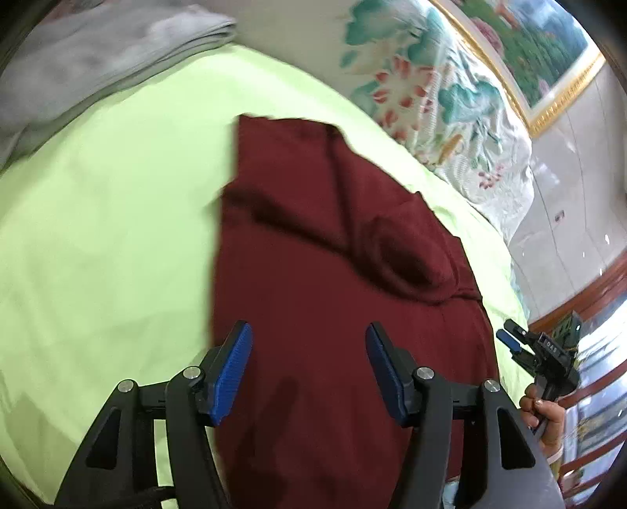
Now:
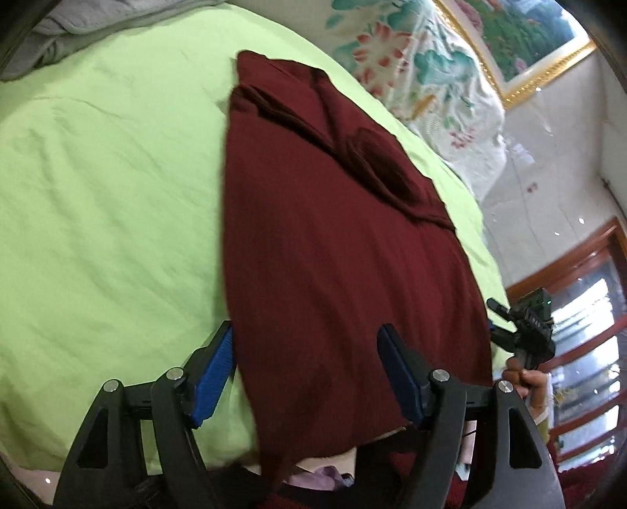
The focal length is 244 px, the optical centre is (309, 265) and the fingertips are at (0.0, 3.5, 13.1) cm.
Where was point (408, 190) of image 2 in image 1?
[429, 282]
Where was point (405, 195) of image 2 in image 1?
[426, 287]
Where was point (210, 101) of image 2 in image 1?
[199, 206]
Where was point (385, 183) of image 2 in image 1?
[403, 278]
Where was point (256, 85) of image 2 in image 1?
[252, 180]
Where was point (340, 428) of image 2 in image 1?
out of view
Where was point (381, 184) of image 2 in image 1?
[399, 281]
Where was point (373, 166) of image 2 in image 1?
[390, 262]
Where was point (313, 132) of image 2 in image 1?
[320, 234]
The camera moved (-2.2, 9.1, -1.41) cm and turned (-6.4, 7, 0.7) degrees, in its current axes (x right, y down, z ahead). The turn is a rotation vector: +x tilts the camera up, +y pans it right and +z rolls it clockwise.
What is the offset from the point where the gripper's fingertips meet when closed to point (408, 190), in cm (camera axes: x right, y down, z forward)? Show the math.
Match in image 1: (429, 282)
Lens distortion: too large to triangulate
Depth by eye ≈ 31.3 cm
Right of the camera ≈ 14.0 cm
Down from the camera ≈ -10.5 cm
Offset = (right, down, depth) − fingertips = (14.0, -10.5, 31.3) − (0.0, 3.5, 13.1) = (14.0, -14.0, 18.2) cm
Is that point where the fingertips would close? no
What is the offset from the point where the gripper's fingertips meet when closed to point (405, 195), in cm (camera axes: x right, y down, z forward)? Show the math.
Match in image 1: (426, 287)
Lens distortion: too large to triangulate
Depth by eye ≈ 31.7 cm
Right of the camera ≈ 13.7 cm
Down from the camera ≈ -9.9 cm
Offset = (right, down, depth) − fingertips = (13.7, -9.9, 31.7) − (0.0, 3.5, 13.1) = (13.7, -13.4, 18.6) cm
Is that point where the fingertips would close? no
